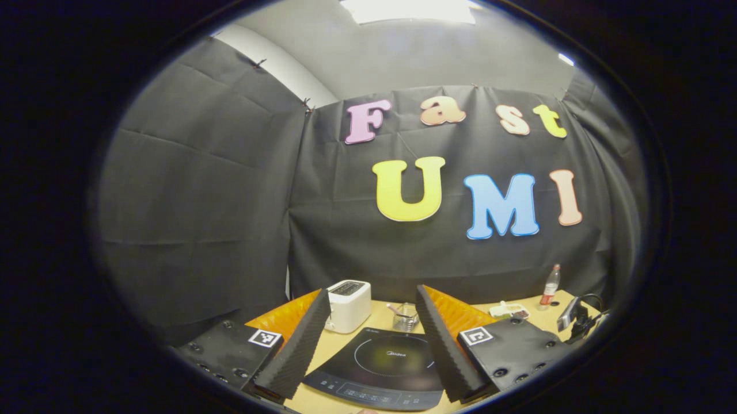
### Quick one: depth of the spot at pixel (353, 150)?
105.9 cm

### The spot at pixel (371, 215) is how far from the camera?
91.5 cm

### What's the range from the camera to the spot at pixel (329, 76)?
236.0 cm

